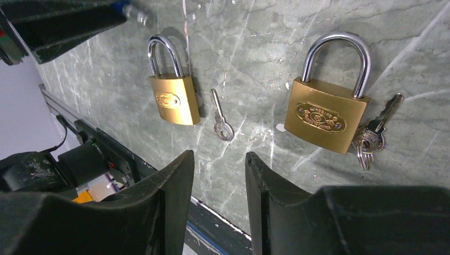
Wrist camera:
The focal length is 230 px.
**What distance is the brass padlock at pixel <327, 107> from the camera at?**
11.3cm.

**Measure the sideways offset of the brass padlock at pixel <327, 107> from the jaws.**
Right 5.4cm.

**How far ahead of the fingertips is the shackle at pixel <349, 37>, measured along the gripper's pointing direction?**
1.1cm.

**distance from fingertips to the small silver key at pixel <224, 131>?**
4.1cm.

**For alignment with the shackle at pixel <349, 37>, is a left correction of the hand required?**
No.

